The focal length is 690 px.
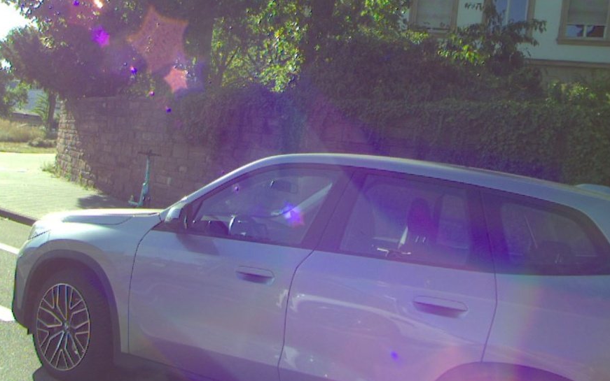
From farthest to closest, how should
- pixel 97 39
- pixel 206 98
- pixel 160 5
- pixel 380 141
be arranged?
pixel 97 39
pixel 160 5
pixel 206 98
pixel 380 141

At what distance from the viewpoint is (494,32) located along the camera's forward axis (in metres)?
13.3

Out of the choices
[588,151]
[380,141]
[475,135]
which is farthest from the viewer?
[380,141]

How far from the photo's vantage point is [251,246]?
3.73 metres

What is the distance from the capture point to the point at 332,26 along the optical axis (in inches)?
720

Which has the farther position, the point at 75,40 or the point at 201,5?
the point at 75,40

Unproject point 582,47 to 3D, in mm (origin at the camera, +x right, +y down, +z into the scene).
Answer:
(11073, -5669, 29865)

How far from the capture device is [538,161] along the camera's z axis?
9920 millimetres

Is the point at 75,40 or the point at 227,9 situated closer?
the point at 227,9

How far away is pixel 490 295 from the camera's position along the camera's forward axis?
313 cm

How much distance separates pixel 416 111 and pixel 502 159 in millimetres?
1481

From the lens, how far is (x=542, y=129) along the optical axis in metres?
9.86

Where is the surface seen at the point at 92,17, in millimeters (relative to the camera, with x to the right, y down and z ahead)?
(-5898, -4649, 18404)

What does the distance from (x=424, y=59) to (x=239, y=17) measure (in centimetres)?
446

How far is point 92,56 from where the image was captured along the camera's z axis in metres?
18.7

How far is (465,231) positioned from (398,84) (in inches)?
332

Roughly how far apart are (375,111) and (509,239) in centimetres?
819

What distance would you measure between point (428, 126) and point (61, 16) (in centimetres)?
1218

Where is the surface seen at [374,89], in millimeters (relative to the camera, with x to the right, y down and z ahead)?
(1101, -1615, 11618)

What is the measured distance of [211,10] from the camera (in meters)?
15.9

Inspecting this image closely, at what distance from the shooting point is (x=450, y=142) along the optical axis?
10.6 meters

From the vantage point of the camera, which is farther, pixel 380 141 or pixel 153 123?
pixel 153 123

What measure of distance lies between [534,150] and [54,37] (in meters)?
12.5
